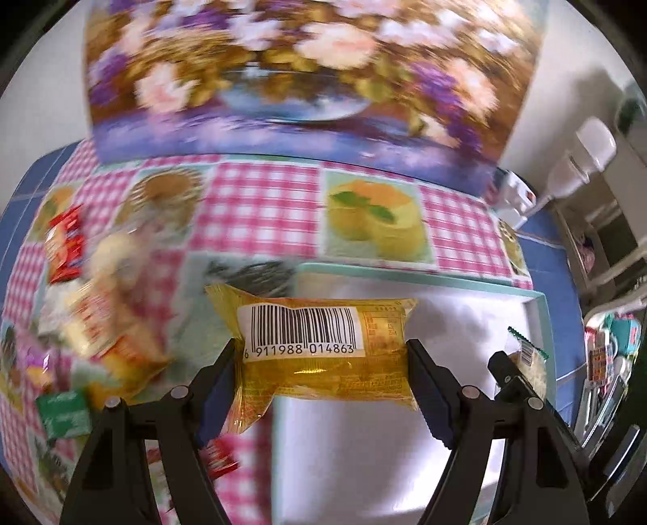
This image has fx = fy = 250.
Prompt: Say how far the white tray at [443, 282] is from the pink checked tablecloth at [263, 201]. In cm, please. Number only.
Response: 19.3

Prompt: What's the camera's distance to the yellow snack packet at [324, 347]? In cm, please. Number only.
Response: 9.4

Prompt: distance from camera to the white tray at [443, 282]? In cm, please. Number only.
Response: 20.7

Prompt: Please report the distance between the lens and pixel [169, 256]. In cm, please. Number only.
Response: 20.4

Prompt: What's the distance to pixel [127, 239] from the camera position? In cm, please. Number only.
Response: 16.8

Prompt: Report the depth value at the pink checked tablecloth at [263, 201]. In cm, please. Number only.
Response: 24.2

